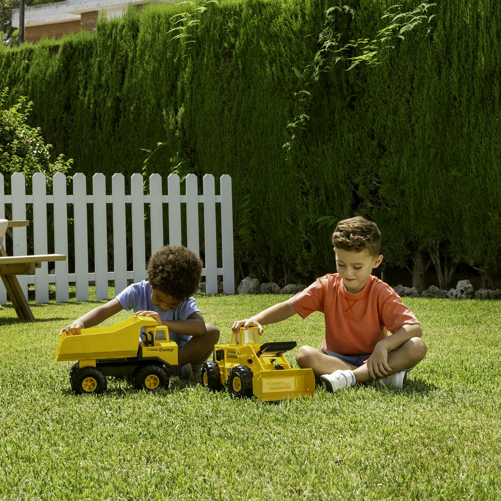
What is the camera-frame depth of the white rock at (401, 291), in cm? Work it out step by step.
Edges: (394, 287), (406, 294)
Physical size parallel to the image plane ~ 18.5 cm
Size in the image = sqrt((406 - 394)**2 + (294 - 287)**2) = 14 px
Focal length ~ 560 px
Distance = focal length * physical size / size in the image = 560 * 18.5 / 14 = 740.0 cm
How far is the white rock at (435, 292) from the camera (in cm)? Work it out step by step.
Edges: (421, 294), (447, 296)
Physical size parallel to the image plane ~ 32.2 cm
Size in the image = sqrt((447 - 421)**2 + (296 - 294)**2) = 26 px
Distance = focal length * physical size / size in the image = 560 * 32.2 / 26 = 693.5 cm
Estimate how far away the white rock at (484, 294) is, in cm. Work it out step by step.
Edges: (475, 293), (491, 293)
Physical size parallel to the image plane ~ 18.6 cm
Size in the image = 491 - 475 = 16 px
Distance = focal length * physical size / size in the image = 560 * 18.6 / 16 = 651.0 cm
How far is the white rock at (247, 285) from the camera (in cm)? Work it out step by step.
Edges: (237, 287), (259, 287)
Physical size parallel to the image plane ~ 31.7 cm
Size in the image = 259 - 237 = 22 px
Distance = focal length * physical size / size in the image = 560 * 31.7 / 22 = 806.9 cm
